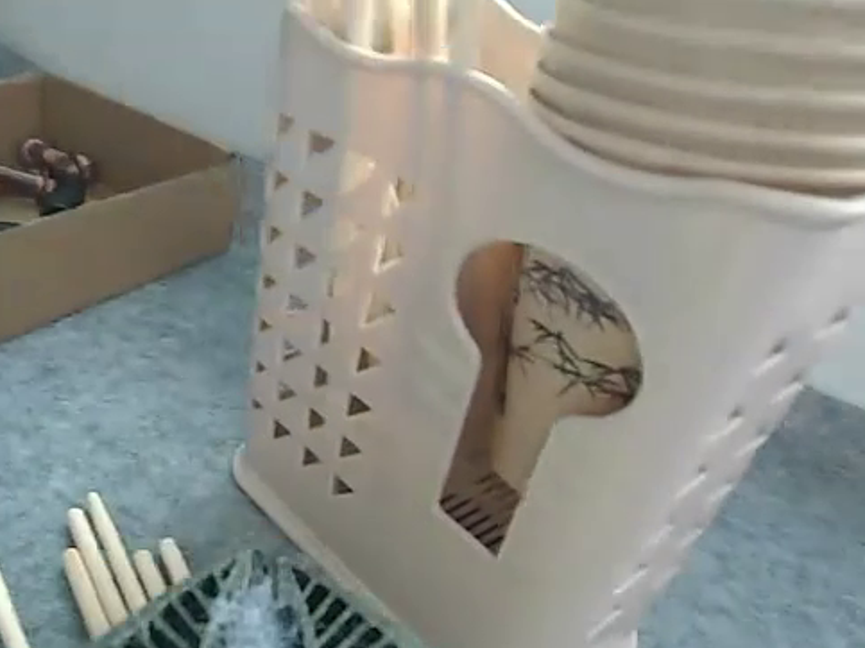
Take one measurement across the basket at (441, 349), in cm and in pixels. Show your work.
Physical span ≈ 14.0 cm
Edge pixels: (263, 232), (733, 485)
Span in pixels = sqrt((733 - 263)^2 + (485 - 232)^2) = 534 px
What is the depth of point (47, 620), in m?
0.231
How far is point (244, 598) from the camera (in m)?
0.115
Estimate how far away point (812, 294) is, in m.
0.143
